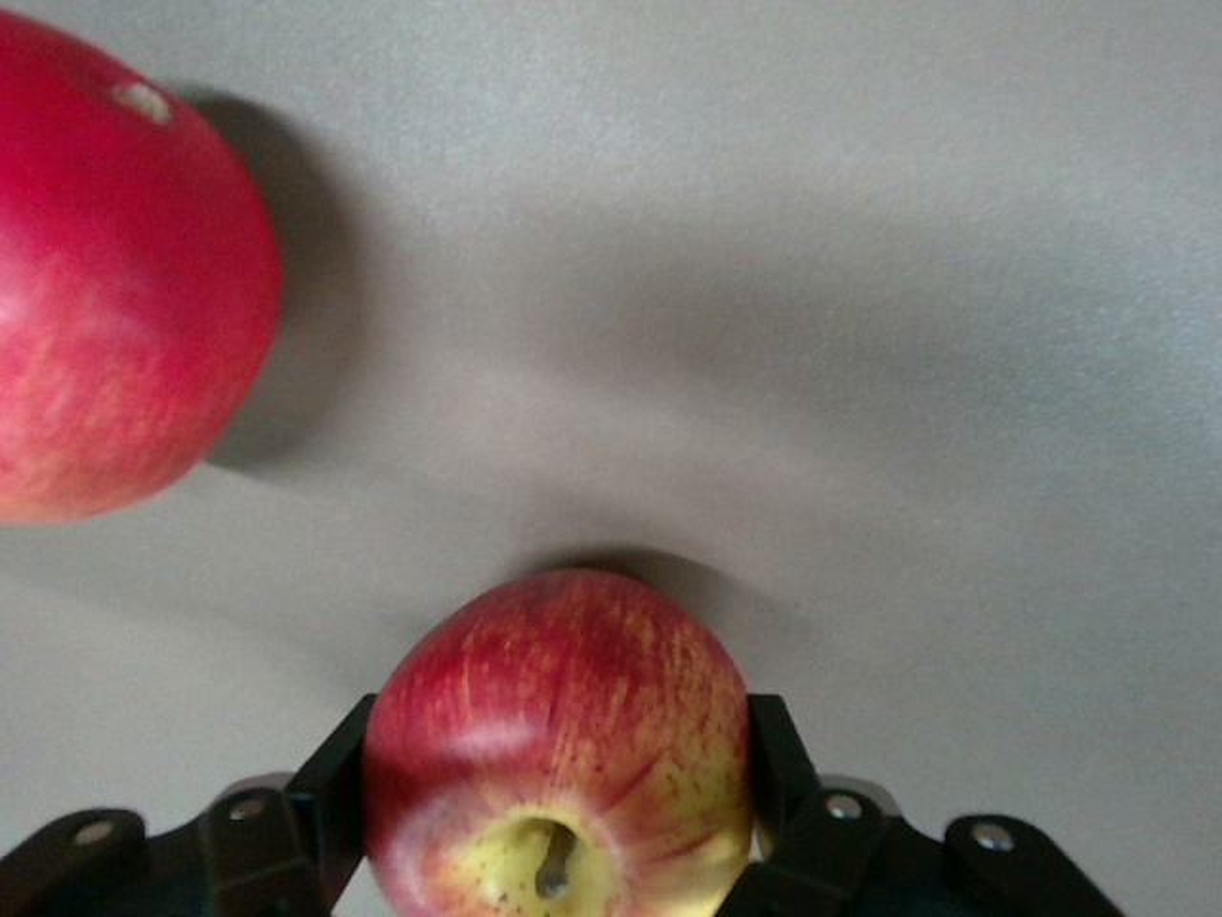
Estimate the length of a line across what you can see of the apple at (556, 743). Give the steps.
Real size ≈ 6.6 cm
Endpoints: (365, 743), (747, 743)
Apparent size = 747 − 365 = 382 px
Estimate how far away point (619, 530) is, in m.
0.168
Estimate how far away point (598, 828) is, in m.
0.115
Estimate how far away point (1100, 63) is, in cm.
12.9
